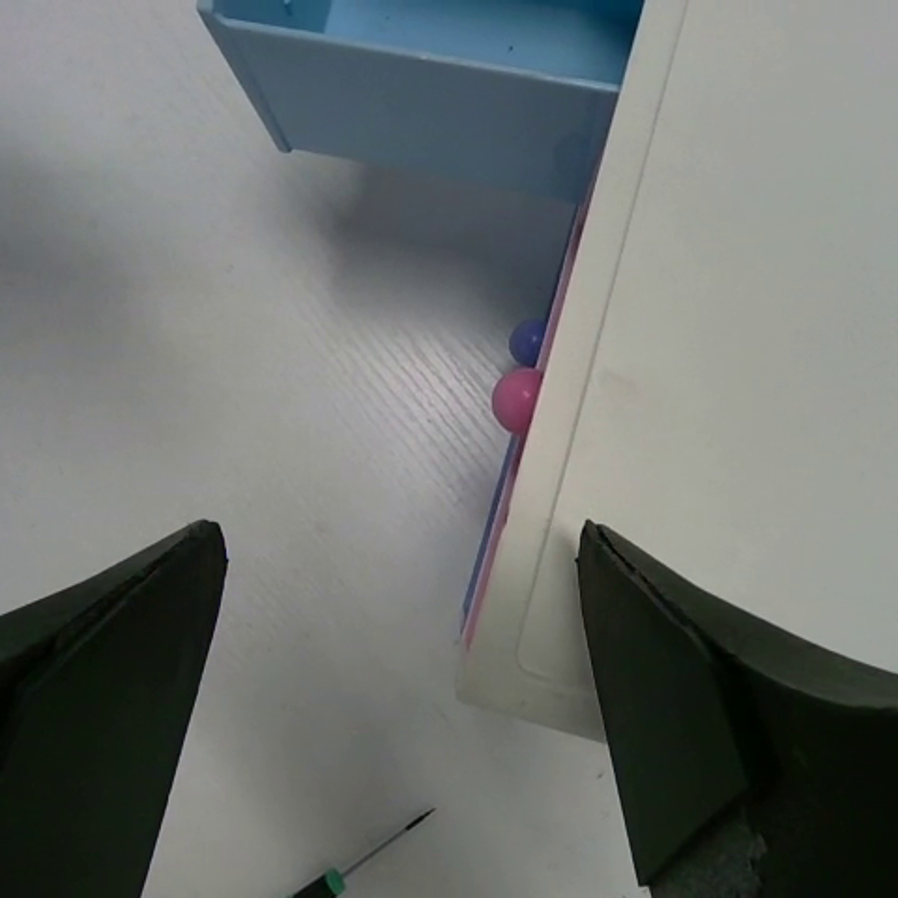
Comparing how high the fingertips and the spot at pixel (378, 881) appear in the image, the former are higher.
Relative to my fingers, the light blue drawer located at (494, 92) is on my right.
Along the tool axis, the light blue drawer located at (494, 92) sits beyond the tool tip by 11.6 centimetres.
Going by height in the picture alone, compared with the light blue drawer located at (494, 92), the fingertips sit lower.
